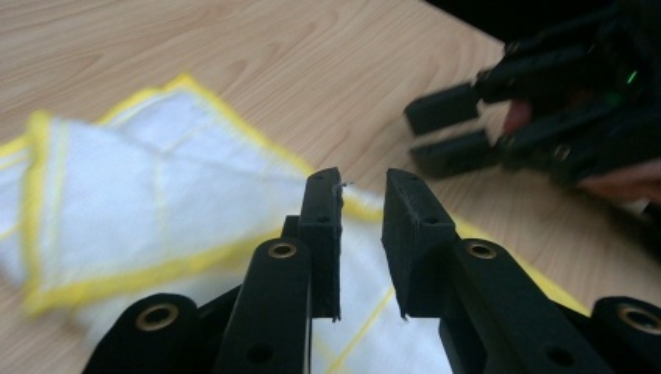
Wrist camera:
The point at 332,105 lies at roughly 23.5 centimeters from the camera.
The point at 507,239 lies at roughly 19.8 centimeters from the camera.
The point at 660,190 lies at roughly 18.0 centimeters from the camera.
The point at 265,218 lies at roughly 17.0 centimeters from the camera.
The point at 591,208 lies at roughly 22.7 centimeters from the camera.
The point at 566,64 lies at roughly 16.8 centimeters from the camera.
